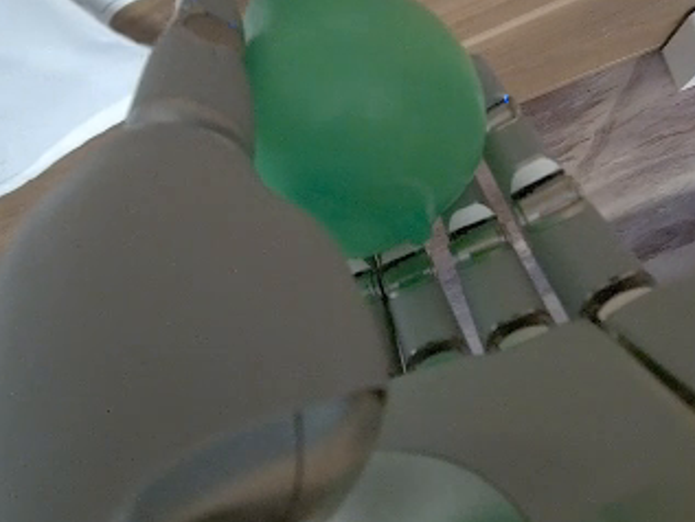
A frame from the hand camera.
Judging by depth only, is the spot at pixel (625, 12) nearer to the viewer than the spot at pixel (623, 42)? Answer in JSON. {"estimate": true}
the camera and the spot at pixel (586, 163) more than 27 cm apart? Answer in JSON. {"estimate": true}
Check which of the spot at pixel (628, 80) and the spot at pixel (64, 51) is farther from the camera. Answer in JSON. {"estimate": "spot at pixel (628, 80)"}
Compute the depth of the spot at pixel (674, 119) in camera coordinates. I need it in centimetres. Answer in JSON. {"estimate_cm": 46.1}
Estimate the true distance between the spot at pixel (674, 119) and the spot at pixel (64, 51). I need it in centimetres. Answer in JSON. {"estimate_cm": 50.7}
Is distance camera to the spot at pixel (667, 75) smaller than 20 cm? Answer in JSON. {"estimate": false}
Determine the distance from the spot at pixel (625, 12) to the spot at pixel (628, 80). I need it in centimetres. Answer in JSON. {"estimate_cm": 11.6}
